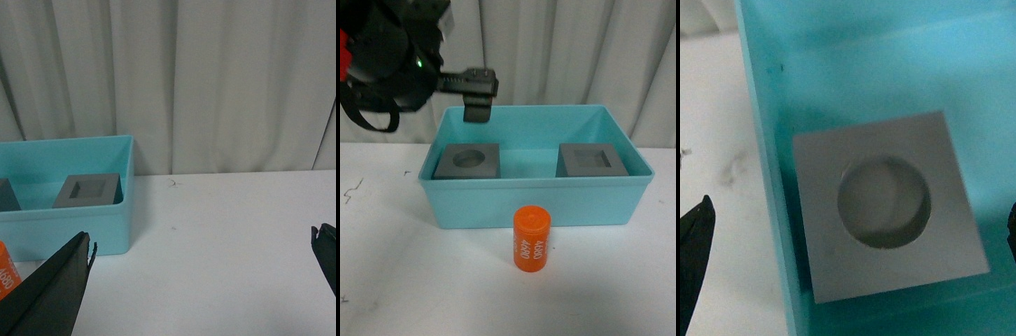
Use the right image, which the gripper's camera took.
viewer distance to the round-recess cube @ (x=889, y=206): 20.3 centimetres
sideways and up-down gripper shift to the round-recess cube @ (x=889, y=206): right by 3.0 centimetres; down by 7.0 centimetres
